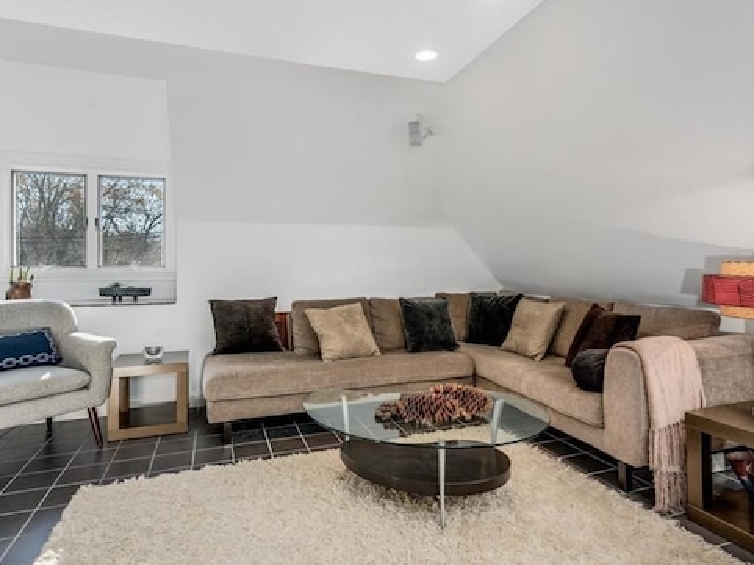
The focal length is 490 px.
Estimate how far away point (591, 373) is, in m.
2.740
